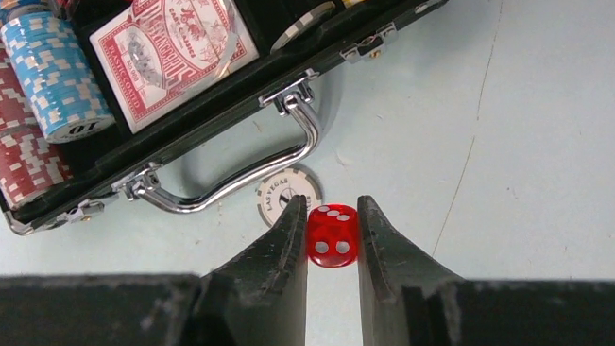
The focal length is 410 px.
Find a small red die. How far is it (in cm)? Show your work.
Location: (333, 233)
Endpoints: (333, 203), (333, 267)
Size in the image = 267 - 203 = 64 px
Actual size ≈ 2.1 cm
Distance = focal length * actual size / size in the image = 410 * 2.1 / 64 = 13.5 cm
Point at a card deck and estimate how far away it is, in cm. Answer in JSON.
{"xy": [171, 38], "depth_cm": 22.0}
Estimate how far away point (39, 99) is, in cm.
22.2
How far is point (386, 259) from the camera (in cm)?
8.8
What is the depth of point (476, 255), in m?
0.215
